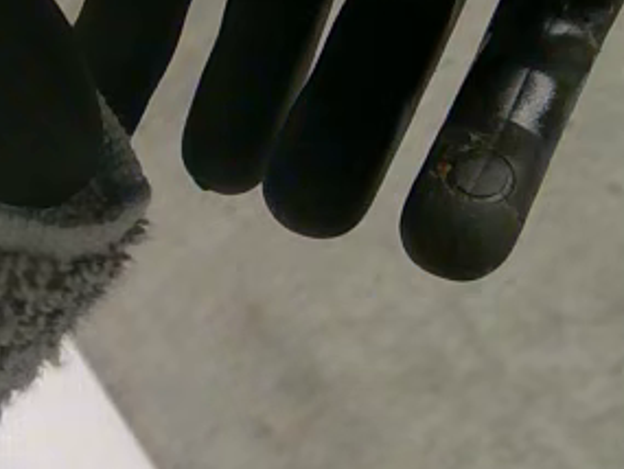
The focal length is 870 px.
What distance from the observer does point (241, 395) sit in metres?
0.74

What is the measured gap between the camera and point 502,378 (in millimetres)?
692

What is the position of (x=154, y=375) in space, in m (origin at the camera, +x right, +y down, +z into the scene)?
(-0.140, 0.125, 0.753)

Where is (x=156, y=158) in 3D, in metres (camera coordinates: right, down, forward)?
(-0.135, -0.065, 0.740)

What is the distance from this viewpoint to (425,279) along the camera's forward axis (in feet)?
2.29

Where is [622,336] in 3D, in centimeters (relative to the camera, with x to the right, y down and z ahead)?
(22.8, 7.6, 67.3)

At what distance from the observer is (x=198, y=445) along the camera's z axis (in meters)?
0.75

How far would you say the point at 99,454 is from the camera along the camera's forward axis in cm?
70.0

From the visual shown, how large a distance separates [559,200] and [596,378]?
13.6 centimetres

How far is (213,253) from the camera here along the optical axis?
0.73 meters

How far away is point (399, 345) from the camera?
70.7 centimetres

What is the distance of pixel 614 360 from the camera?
2.214 ft

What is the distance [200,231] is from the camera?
73.5cm
